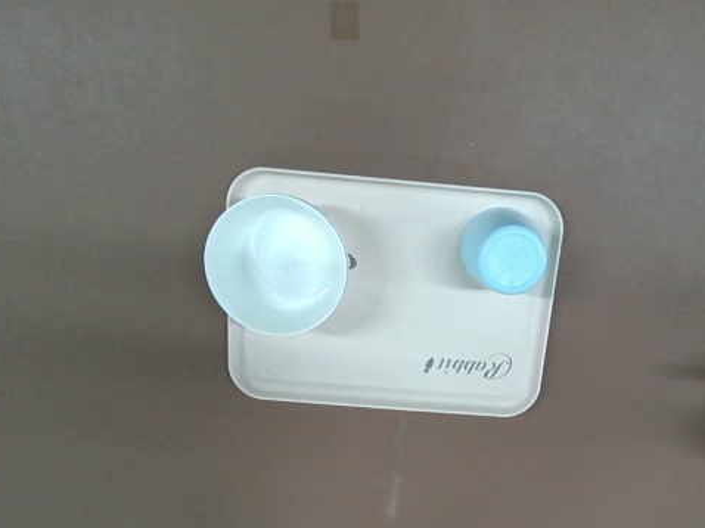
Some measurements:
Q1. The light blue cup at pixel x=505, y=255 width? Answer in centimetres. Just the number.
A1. 6.0

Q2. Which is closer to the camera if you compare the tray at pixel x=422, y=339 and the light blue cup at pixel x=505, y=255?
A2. light blue cup

